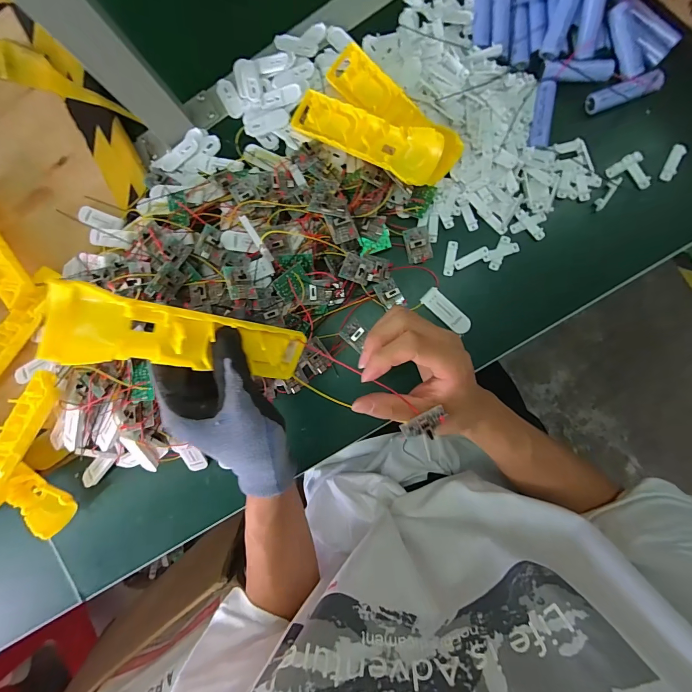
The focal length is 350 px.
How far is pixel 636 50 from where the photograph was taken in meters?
0.340

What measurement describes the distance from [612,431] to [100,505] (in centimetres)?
123.3

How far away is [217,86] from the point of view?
404 mm

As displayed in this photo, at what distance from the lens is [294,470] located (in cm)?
39.3

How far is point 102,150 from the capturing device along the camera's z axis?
412 millimetres

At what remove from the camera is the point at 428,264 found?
0.382 metres

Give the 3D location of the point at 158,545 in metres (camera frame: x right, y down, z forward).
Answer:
(-0.229, 0.243, 0.432)

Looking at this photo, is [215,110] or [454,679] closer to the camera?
[454,679]

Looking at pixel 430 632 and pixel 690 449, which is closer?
pixel 430 632

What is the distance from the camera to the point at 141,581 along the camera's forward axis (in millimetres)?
1149

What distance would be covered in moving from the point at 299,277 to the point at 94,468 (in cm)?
33.1

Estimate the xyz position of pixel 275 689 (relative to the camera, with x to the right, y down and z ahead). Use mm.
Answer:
(-45, 218, 225)

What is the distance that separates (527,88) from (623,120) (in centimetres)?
10.1

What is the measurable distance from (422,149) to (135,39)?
0.495 metres

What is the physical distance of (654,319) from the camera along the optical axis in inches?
41.61

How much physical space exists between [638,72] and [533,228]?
0.168 metres

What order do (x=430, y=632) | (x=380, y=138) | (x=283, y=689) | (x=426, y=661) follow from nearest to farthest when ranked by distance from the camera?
(x=283, y=689) < (x=426, y=661) < (x=430, y=632) < (x=380, y=138)

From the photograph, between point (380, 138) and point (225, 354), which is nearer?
point (225, 354)

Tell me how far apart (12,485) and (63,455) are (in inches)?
2.06

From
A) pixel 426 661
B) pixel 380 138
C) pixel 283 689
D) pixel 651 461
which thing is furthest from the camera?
pixel 651 461

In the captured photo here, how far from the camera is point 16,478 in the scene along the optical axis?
0.403 meters

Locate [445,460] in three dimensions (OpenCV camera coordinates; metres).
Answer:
(0.122, 0.139, 0.432)

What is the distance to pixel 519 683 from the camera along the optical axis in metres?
0.209
